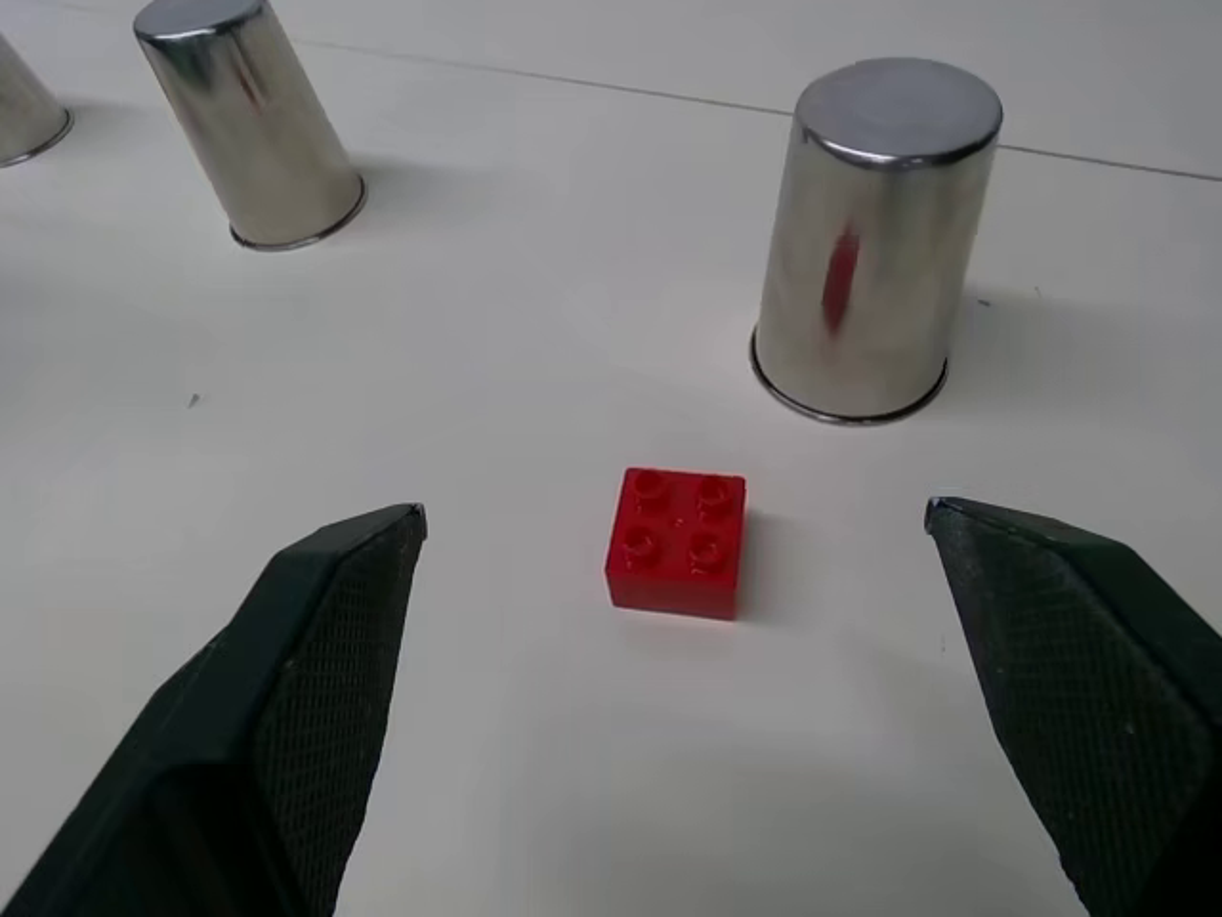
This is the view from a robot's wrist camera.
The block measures 0.030 metres across.
